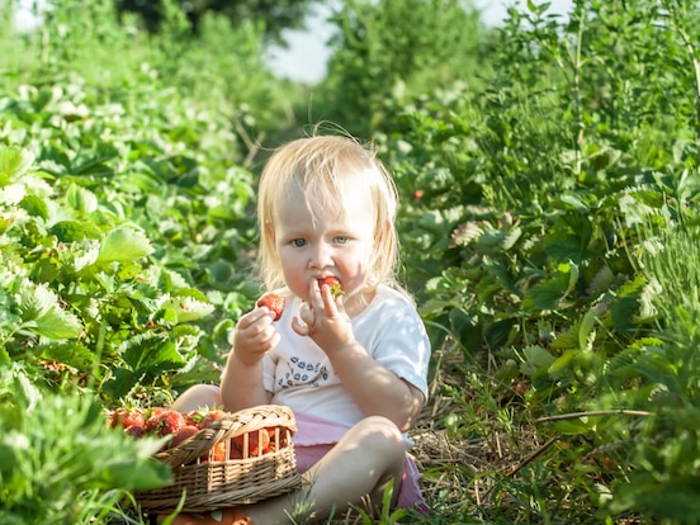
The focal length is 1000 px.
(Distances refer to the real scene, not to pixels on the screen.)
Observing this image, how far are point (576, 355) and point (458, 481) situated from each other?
472mm

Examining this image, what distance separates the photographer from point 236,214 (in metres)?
4.48

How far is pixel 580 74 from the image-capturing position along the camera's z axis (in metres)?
3.60

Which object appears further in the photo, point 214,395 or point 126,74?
point 126,74

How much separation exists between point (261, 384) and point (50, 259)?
725mm

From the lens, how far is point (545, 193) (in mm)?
3226

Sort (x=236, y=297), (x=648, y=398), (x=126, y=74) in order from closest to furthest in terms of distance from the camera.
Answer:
(x=648, y=398), (x=236, y=297), (x=126, y=74)

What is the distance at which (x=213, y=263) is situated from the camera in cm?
378

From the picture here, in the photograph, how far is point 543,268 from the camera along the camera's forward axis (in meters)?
2.90

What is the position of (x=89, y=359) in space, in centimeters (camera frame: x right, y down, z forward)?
(-64, 24, 245)

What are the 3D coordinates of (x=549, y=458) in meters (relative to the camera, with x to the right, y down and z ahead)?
(0.43, 0.42, 2.16)

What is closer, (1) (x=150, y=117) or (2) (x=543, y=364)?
(2) (x=543, y=364)

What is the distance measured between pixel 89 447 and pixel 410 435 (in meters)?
1.59

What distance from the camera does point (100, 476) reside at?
1410mm

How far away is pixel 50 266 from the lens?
8.47 ft

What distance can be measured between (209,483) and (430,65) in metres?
6.23

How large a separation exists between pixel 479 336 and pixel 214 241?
1.71 meters

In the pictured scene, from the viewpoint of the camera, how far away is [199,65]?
882cm

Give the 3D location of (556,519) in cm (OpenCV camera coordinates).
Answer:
(41, 51, 198)

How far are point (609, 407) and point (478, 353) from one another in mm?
1261

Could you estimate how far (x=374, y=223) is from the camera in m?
2.43

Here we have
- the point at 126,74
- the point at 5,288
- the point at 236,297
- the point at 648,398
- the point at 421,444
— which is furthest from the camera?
the point at 126,74
